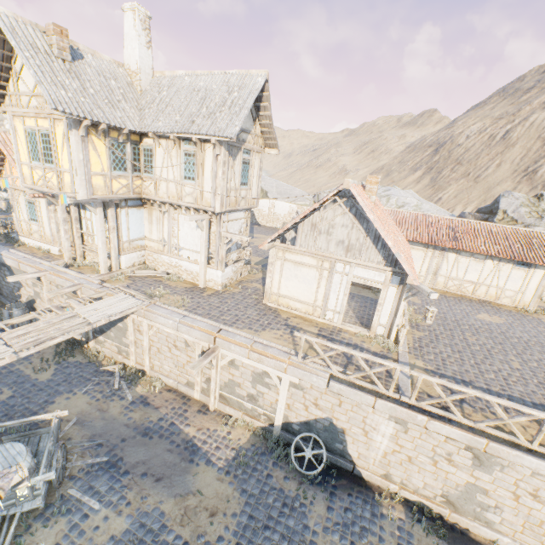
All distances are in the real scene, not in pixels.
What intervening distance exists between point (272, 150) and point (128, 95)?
23.8 feet

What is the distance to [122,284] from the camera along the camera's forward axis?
13.2m

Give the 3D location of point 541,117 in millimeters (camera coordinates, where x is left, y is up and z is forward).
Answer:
(-48126, 27838, 48812)

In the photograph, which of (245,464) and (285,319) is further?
(285,319)

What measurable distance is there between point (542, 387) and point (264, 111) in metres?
16.0

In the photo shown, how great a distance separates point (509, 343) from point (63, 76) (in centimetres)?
2160

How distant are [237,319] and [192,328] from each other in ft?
6.23

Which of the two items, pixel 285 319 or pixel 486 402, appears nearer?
pixel 486 402

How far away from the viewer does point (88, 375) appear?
11898 millimetres

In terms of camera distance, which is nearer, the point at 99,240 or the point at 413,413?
the point at 413,413

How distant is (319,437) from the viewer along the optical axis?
31.3 ft

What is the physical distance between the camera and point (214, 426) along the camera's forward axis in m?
10.4

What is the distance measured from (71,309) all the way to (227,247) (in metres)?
8.42

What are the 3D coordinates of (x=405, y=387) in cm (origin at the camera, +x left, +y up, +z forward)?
(-428, -368, 875)

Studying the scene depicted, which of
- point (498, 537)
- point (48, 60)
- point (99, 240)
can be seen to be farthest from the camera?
point (99, 240)

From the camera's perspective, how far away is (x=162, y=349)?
38.2 ft

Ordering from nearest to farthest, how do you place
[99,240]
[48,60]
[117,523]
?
[117,523] → [48,60] → [99,240]

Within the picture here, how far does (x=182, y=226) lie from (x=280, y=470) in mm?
11411

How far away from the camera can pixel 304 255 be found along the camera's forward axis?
38.5 feet

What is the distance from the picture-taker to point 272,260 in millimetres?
12398

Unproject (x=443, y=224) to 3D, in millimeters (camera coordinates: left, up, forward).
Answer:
(-11826, 3333, 18875)

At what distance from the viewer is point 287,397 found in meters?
9.63

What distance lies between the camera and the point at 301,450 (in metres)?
9.84
